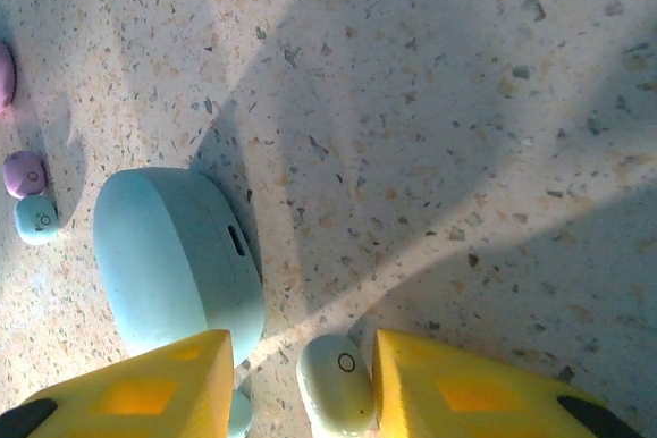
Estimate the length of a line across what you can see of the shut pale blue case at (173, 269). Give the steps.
Physical size ≈ 4.0 cm
Edges: (107, 291), (247, 246)
Size in pixels = sqrt((247 - 107)^2 + (291 - 246)^2) = 147 px
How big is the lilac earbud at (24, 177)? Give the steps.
Physical size ≈ 2.0 cm
Edges: (20, 151), (27, 195)
Size in pixels = sqrt((27 - 20)^2 + (195 - 151)^2) = 45 px
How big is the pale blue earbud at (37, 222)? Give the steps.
Physical size ≈ 2.1 cm
Edges: (32, 195), (41, 244)
Size in pixels = sqrt((41 - 32)^2 + (244 - 195)^2) = 50 px
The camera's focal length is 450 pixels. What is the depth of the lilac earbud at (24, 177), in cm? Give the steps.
Depth = focal length * physical size / size in pixels = 450 * 2.0 / 45 = 20.0 cm
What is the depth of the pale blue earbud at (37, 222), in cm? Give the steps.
Depth = focal length * physical size / size in pixels = 450 * 2.1 / 50 = 18.9 cm
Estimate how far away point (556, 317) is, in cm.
7.7
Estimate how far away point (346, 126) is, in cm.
10.0
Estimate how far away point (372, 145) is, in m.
0.097
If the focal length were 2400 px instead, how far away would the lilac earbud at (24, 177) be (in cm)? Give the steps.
Depth = focal length * physical size / size in pixels = 2400 * 2.0 / 45 = 106.7 cm
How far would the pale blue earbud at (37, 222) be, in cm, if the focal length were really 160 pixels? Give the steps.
Depth = focal length * physical size / size in pixels = 160 * 2.1 / 50 = 6.7 cm
